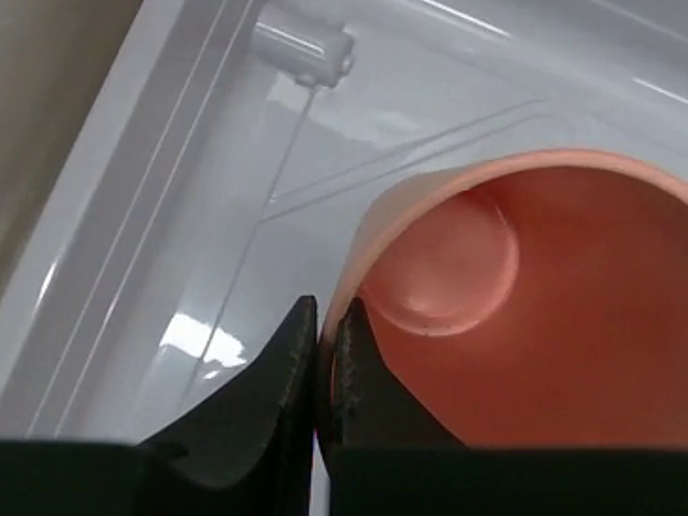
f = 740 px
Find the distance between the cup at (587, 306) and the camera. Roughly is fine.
I'd say 19 cm.
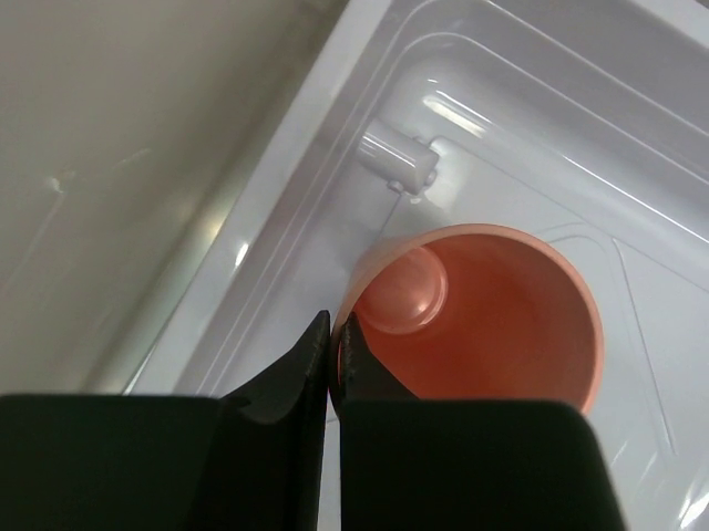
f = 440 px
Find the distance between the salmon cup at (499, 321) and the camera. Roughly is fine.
I'd say 19 cm.
